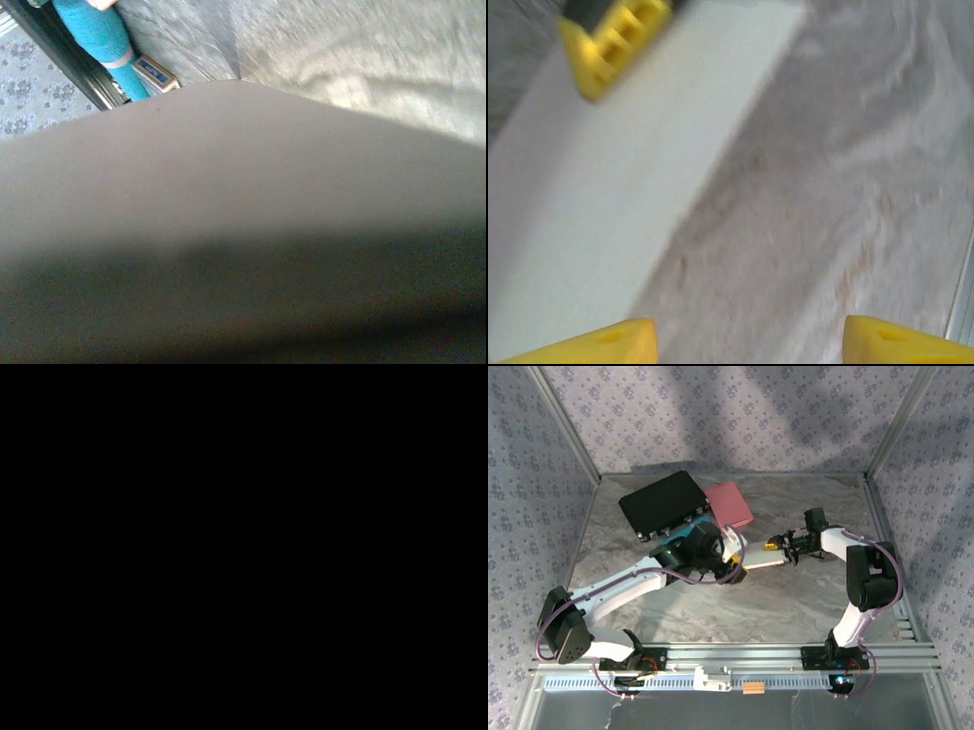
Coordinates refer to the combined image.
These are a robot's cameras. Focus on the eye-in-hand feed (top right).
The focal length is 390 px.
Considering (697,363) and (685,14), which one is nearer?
(685,14)

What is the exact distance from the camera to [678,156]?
0.516 feet

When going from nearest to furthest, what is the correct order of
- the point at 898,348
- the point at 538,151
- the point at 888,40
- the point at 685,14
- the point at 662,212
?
the point at 898,348, the point at 662,212, the point at 685,14, the point at 538,151, the point at 888,40

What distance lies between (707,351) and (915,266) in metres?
0.177

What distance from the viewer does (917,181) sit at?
336 millimetres

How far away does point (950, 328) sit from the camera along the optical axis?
0.290m

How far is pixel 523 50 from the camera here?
12.51 inches

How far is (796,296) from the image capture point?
0.279 meters

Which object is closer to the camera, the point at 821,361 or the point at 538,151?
the point at 538,151

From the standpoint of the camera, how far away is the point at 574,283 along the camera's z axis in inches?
6.59

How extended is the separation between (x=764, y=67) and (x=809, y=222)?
17.8 cm

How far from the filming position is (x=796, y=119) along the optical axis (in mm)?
338

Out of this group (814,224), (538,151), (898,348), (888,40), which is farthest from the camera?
(888,40)

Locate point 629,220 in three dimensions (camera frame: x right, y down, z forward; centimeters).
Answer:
(-4.2, 1.6, 16.1)

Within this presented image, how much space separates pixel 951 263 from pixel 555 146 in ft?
1.003

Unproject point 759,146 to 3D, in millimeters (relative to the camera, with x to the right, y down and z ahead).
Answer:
(24, -30, 322)

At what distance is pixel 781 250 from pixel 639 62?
0.172 m

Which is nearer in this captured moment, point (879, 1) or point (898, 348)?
point (898, 348)

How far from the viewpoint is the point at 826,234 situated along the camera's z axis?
30.2 centimetres

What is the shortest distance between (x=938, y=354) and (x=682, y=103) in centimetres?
13.0

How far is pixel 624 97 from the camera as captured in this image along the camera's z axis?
0.599 ft

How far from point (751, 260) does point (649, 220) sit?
5.63 inches

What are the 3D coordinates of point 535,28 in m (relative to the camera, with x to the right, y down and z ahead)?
(-0.162, -0.127, 0.327)
